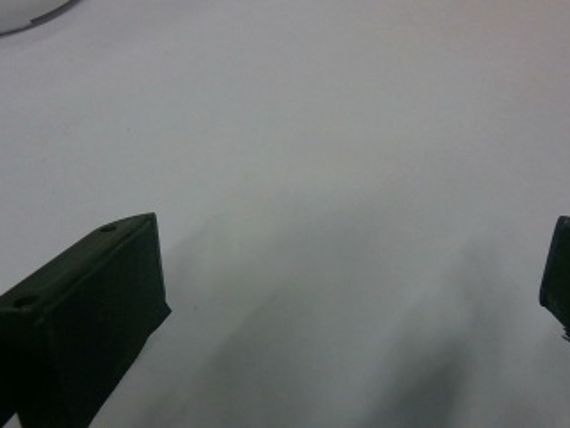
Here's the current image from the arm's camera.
true distance the point at x=403, y=375 to the point at x=93, y=63 - 18.7 centimetres
the point at x=264, y=223 ↔ the point at x=146, y=266 distance - 5.6 centimetres
the point at x=264, y=223 distance from viewpoint - 13.6 centimetres
the point at x=471, y=193/the point at x=526, y=321 farther from lens - the point at x=471, y=193
deeper of the point at x=383, y=364 and the point at x=93, y=63 - the point at x=93, y=63
farther of the point at x=403, y=375 and the point at x=146, y=266 - the point at x=403, y=375
